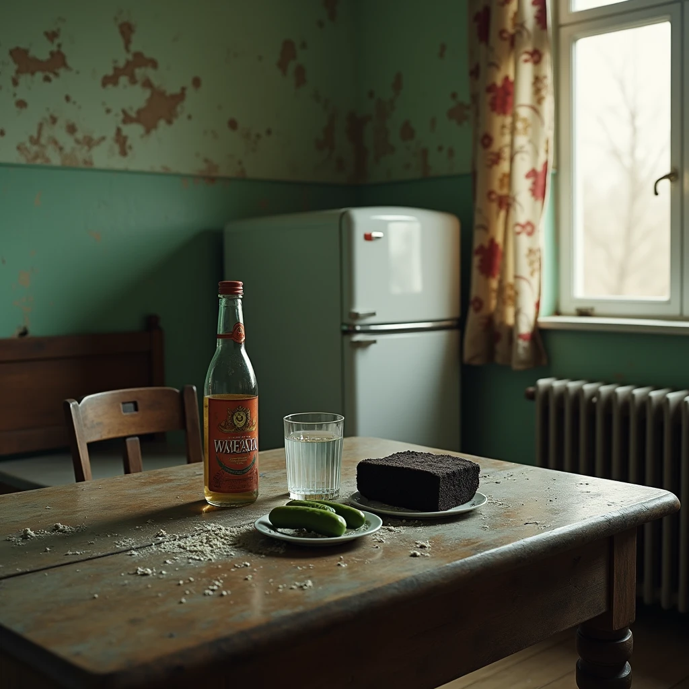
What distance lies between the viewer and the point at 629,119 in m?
3.14

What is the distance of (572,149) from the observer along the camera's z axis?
3.31m

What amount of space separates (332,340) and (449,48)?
1.39 metres

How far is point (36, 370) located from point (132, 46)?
4.16 feet

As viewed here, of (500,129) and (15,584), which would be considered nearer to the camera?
(15,584)

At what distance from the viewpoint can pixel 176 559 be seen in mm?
1123

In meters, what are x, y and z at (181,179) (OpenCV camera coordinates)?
(-0.65, -0.66, 3.43)

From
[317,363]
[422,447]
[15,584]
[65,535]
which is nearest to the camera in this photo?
[15,584]

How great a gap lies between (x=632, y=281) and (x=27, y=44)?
91.2 inches

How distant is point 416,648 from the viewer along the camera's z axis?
109 centimetres

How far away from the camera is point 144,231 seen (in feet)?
10.9

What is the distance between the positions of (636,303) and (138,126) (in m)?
1.97

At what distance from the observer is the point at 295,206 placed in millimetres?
3830

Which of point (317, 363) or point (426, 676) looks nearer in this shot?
point (426, 676)

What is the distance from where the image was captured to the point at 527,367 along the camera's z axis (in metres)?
3.19

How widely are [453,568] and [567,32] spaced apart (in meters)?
2.72

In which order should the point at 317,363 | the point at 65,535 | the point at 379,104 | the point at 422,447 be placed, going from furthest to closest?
the point at 379,104 → the point at 317,363 → the point at 422,447 → the point at 65,535

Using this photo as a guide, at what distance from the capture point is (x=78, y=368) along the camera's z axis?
3137 mm

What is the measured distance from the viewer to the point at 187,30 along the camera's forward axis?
3.39 m

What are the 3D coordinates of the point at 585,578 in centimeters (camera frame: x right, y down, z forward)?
(37, 36, 132)

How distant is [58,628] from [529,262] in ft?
8.35

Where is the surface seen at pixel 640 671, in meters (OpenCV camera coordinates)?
(0.86, 0.95, 2.50)

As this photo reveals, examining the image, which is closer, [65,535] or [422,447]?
[65,535]
